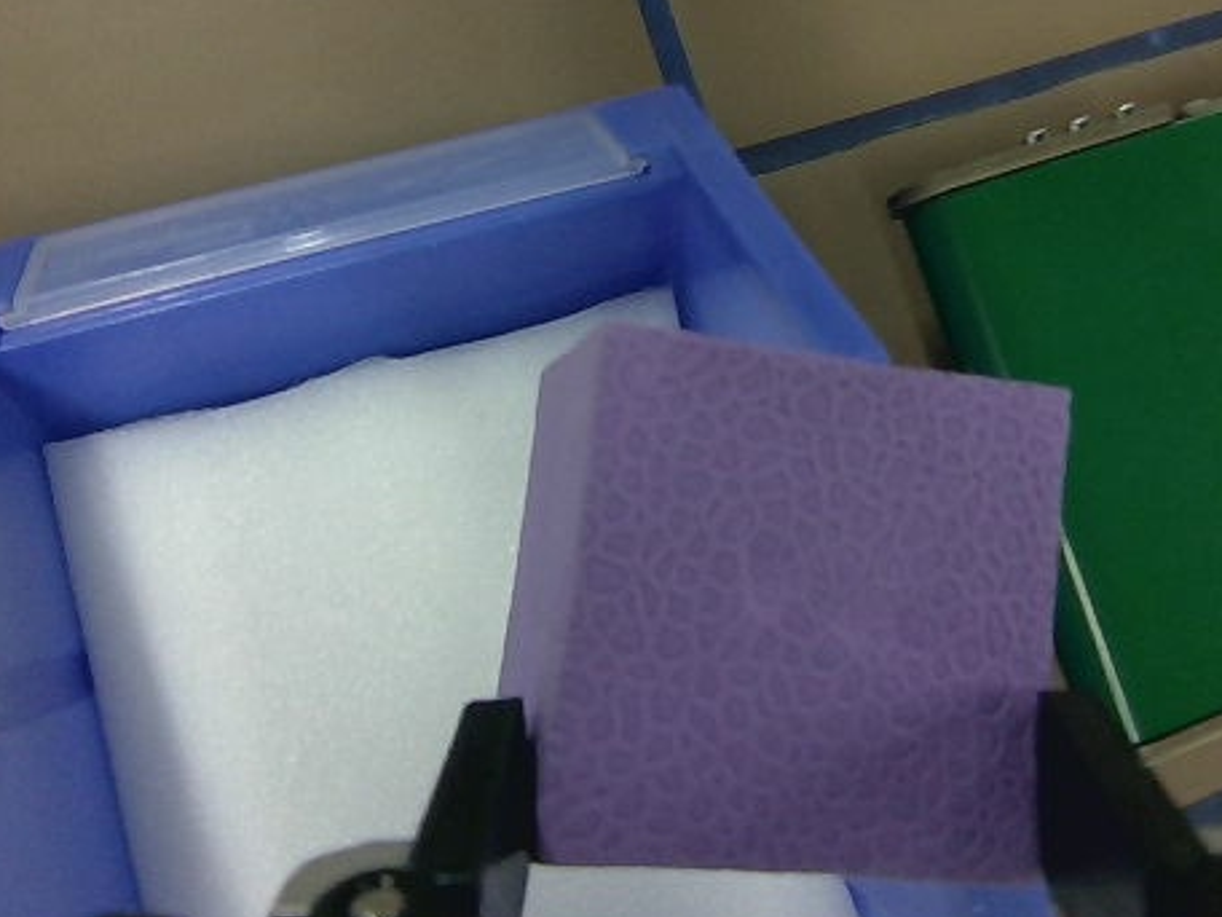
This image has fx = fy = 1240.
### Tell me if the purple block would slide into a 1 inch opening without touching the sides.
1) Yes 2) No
2

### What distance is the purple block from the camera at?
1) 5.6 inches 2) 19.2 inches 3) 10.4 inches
1

